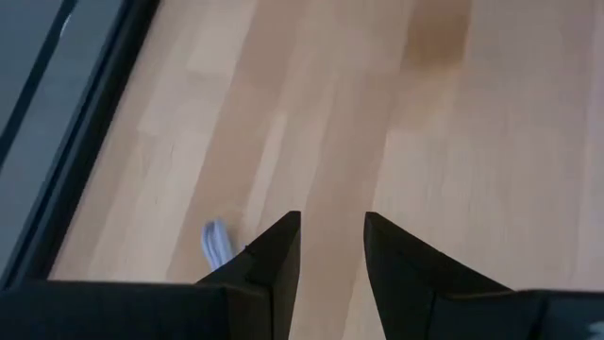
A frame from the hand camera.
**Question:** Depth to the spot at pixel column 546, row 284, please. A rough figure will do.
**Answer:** The depth is 21 cm.

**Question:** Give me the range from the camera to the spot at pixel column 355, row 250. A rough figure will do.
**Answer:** 23 cm or so.

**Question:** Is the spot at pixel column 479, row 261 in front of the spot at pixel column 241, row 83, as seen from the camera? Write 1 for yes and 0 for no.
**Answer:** 1

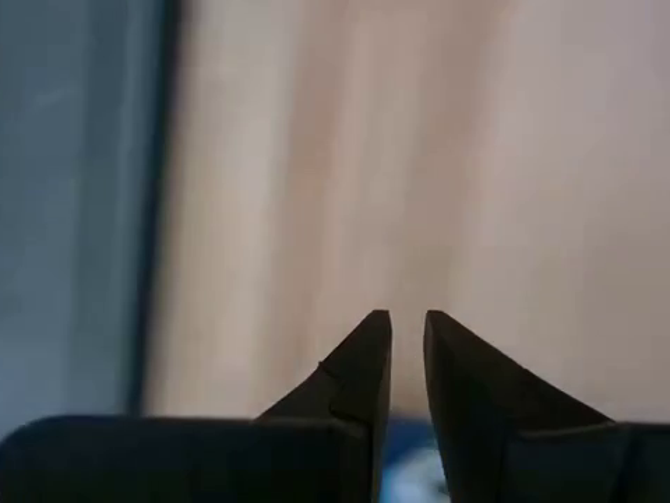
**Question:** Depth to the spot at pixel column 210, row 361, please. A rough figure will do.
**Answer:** The depth is 38 cm.

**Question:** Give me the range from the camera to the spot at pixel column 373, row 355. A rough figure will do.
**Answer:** 8 cm or so.

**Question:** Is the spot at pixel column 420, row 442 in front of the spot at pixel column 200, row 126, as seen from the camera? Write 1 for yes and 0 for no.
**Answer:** 1

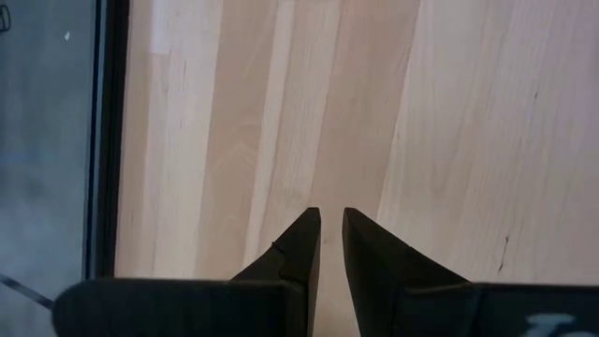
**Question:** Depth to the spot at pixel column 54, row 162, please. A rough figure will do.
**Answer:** The depth is 171 cm.

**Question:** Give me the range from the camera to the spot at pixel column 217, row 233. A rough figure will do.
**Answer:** 25 cm or so.

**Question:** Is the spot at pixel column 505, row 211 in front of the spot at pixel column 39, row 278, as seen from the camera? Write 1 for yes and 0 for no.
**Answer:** 1

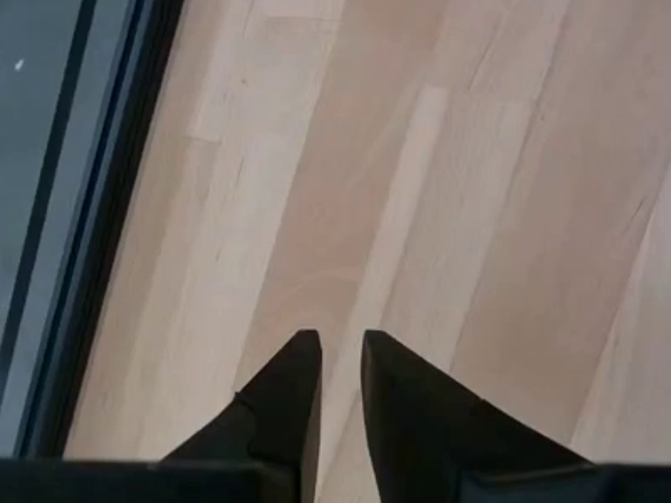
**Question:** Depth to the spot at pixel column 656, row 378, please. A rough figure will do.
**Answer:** The depth is 19 cm.

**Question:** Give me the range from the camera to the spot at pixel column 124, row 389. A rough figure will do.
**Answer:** 29 cm or so.

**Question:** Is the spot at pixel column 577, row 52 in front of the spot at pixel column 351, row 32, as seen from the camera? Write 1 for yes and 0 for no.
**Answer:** 1

